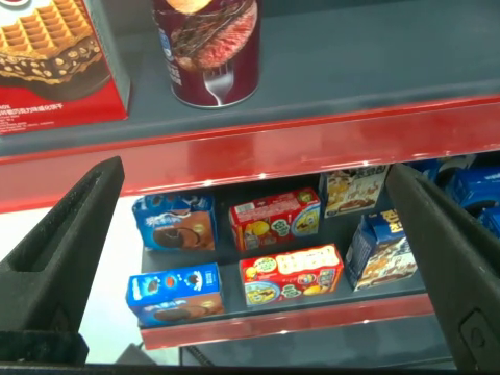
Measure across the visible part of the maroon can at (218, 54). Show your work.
Actual size ≈ 5.8 cm
Edge pixels: (165, 54), (258, 54)
Apparent size = 258 - 165 = 93 px
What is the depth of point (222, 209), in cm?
57.1
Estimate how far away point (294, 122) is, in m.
0.223
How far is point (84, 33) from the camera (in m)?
0.180
